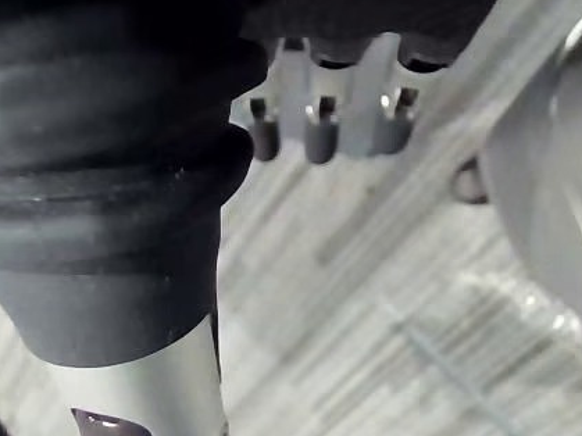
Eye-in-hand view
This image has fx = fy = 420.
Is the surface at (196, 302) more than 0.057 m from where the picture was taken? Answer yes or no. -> Yes.
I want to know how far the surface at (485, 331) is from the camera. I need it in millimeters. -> 600 mm.
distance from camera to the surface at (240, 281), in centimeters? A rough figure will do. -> 82 cm.
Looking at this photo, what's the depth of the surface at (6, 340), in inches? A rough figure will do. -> 49 in.
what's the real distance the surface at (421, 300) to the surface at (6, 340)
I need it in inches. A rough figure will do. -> 47 in.
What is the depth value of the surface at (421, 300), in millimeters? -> 642 mm.
